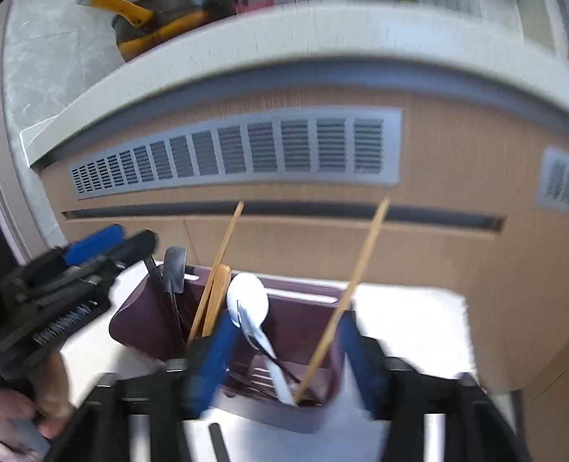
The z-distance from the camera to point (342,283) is 13.0 inches.
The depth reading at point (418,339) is 9.0 inches.
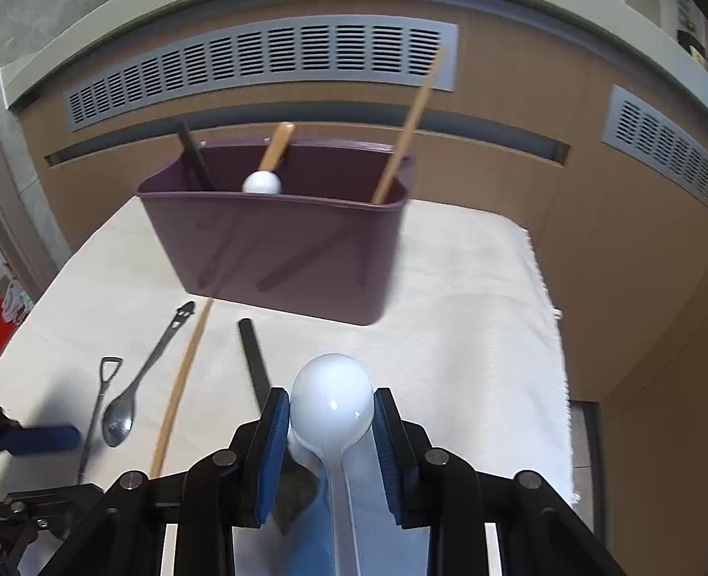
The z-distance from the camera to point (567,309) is 17.4 inches.
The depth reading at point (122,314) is 9.1 inches.
